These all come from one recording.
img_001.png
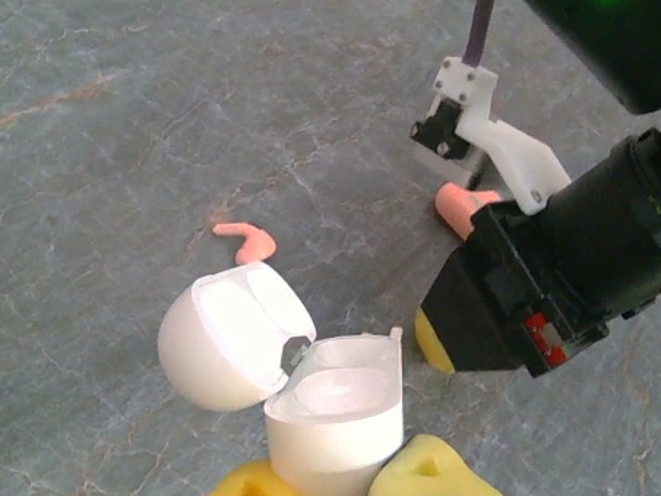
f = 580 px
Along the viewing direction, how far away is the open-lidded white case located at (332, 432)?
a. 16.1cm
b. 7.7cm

b. 7.7cm

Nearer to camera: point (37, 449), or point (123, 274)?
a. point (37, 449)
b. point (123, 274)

a. point (37, 449)

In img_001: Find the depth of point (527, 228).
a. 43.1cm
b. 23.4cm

b. 23.4cm

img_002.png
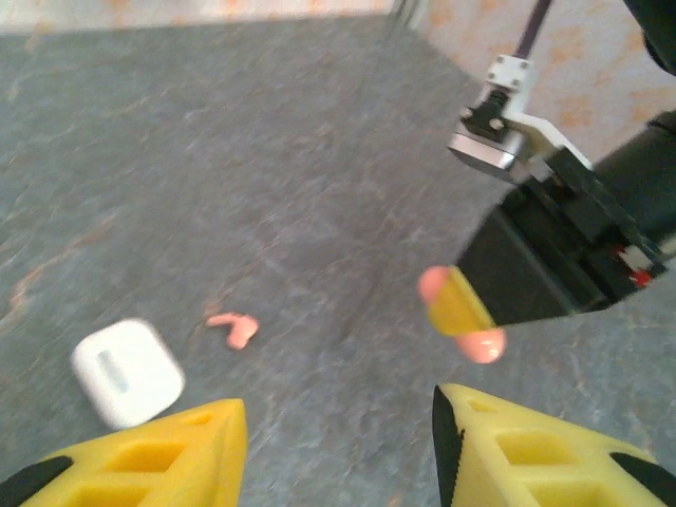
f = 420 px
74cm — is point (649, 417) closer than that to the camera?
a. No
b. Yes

b. Yes

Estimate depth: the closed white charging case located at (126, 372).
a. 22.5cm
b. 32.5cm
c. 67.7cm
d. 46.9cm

a. 22.5cm

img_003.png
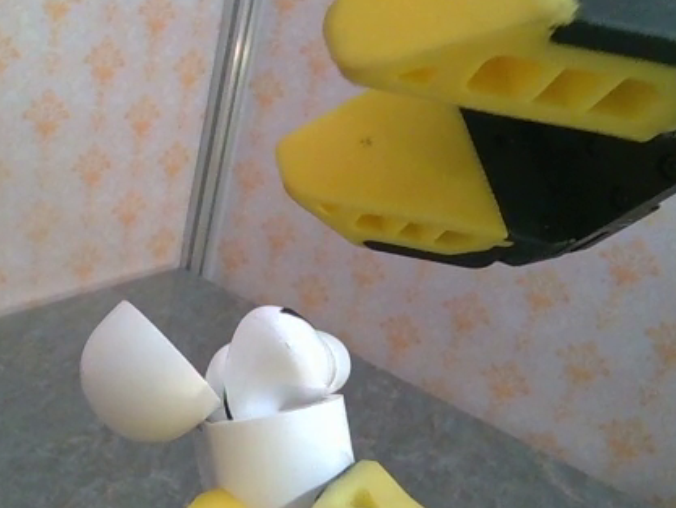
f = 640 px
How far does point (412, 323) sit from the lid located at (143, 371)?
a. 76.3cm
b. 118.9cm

a. 76.3cm

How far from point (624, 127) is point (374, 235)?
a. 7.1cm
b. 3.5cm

a. 7.1cm

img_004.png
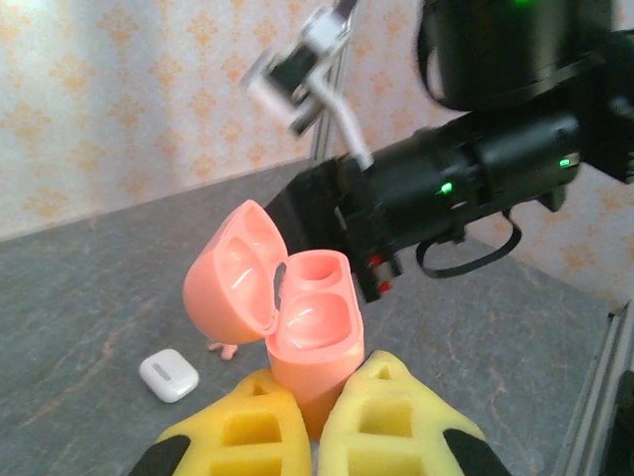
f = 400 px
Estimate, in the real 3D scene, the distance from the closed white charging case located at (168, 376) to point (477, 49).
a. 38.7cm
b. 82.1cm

a. 38.7cm

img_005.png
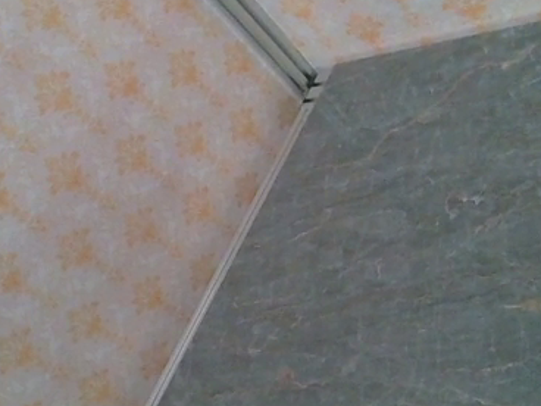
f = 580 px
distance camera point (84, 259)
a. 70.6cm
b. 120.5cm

a. 70.6cm

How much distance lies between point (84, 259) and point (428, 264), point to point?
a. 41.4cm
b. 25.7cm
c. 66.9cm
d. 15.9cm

a. 41.4cm

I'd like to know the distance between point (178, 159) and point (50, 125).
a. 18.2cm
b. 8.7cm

a. 18.2cm

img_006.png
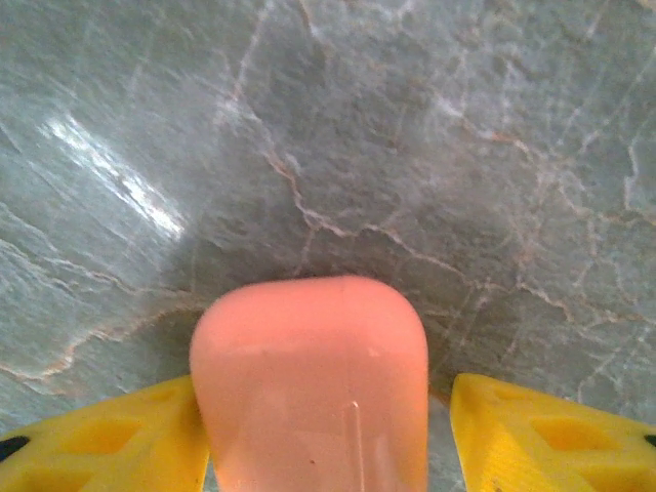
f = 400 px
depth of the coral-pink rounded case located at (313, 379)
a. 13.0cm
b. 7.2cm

b. 7.2cm

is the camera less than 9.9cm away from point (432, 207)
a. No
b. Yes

b. Yes

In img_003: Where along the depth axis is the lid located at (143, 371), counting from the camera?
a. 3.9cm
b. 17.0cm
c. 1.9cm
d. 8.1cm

d. 8.1cm

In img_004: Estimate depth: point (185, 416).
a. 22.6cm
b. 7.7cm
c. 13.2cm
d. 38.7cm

d. 38.7cm

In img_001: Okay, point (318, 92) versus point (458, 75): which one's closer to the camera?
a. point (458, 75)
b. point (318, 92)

a. point (458, 75)

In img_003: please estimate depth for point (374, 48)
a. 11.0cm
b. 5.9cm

a. 11.0cm

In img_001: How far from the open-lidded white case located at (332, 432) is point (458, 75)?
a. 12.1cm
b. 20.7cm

b. 20.7cm

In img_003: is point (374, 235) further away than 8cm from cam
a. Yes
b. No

a. Yes

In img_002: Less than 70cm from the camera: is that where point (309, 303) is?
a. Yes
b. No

a. Yes

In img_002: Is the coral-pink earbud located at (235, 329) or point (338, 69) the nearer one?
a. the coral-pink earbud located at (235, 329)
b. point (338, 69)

a. the coral-pink earbud located at (235, 329)

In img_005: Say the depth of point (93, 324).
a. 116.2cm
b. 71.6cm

b. 71.6cm

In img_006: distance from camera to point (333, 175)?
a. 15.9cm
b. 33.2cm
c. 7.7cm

c. 7.7cm

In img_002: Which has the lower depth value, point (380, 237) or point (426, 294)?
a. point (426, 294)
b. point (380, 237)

a. point (426, 294)

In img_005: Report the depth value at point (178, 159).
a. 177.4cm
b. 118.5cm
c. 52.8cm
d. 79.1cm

d. 79.1cm

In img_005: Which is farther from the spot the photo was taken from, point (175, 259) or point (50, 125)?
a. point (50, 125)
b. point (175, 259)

b. point (175, 259)

